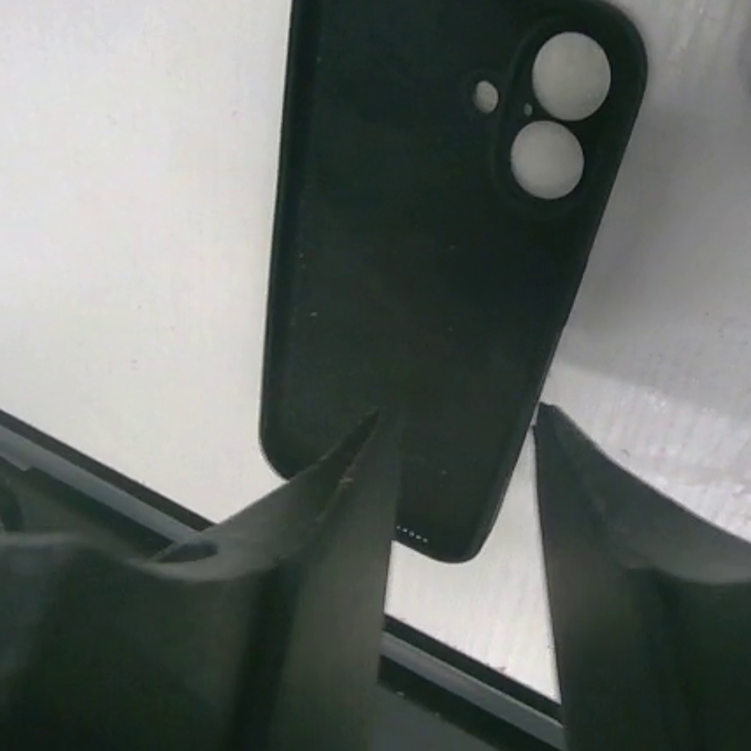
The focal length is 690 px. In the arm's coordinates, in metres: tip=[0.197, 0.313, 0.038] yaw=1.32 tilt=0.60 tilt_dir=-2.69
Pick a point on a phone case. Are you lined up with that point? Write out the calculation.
Phone case: at (425, 278)
Spot straight below the gripper: (508, 368)
Gap right in the picture ≈ -0.022 m
Gap up in the picture ≈ 0.021 m
Picture right, in the arm's axes = (cos(yaw), sin(yaw)) = (cos(1.32), sin(1.32)) = (0.248, 0.969)
Picture up, in the arm's axes = (-sin(yaw), cos(yaw)) = (-0.969, 0.248)
Move = gap right · picture right + gap up · picture up = -0.022 · (0.248, 0.969) + 0.021 · (-0.969, 0.248) = (-0.026, -0.016) m
New position = tip + move = (0.197, 0.313) + (-0.026, -0.016) = (0.171, 0.297) m
Length of the move = √((-0.026)² + (-0.016)²) = 0.031 m
Lined up (within 0.02 m)? 0.031 ≥ 0.02, so no
